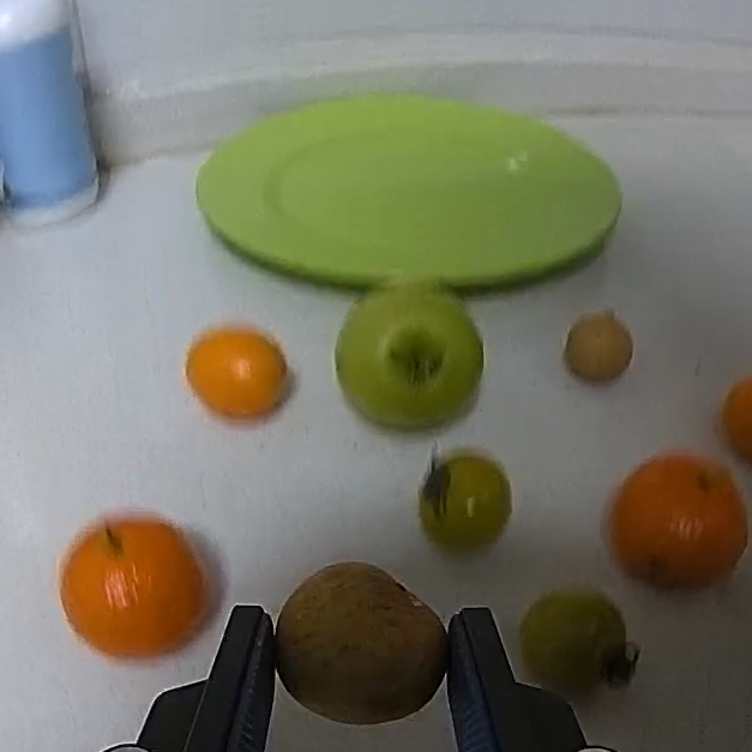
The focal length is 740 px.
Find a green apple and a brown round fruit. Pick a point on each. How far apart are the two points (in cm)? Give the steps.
Green apple: pixel (407, 353), depth: about 23.4 cm
Brown round fruit: pixel (361, 642), depth: about 11.1 cm
Offset in the image plane: about 6.1 cm
Depth offset = 23.4 - 11.1 = 12.3 cm
Straight-line distance = sqrt(offset in the image plane^2 + depth offset^2) = sqrt(6.1^2 + 12.3^2) = 13.7 cm
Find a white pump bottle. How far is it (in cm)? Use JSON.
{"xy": [30, 89], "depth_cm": 31.5}
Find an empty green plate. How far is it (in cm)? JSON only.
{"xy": [407, 190], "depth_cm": 38.4}
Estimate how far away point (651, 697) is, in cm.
18.6
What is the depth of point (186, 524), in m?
0.232
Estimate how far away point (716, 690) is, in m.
0.186
